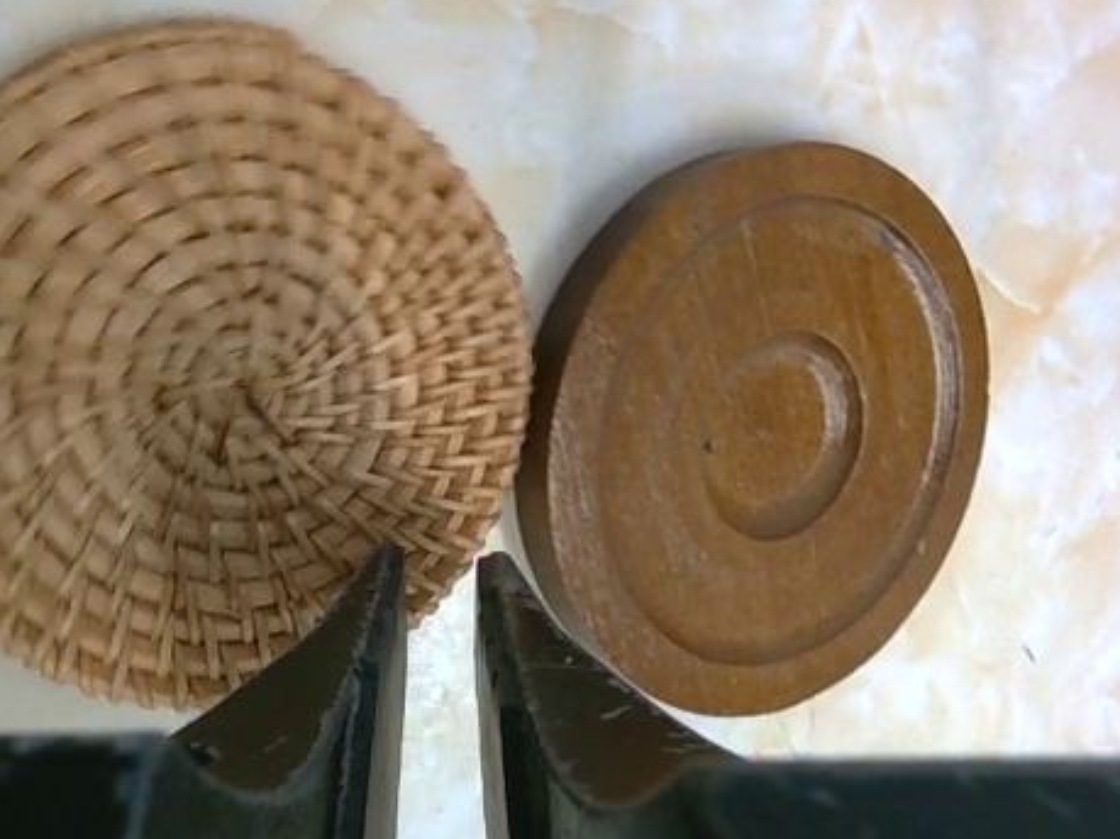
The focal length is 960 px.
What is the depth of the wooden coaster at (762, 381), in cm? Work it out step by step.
Actual size ≈ 10.8 cm
Opposite edges: (713, 713), (796, 144)
Size in the image = √((796 - 713)² + (713 - 144)²) = 575 px
Depth = focal length · actual size / size in the image = 960 · 10.8 / 575 = 18.0 cm
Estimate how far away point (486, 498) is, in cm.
15.5
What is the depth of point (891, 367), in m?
0.188
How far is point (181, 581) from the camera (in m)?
0.139
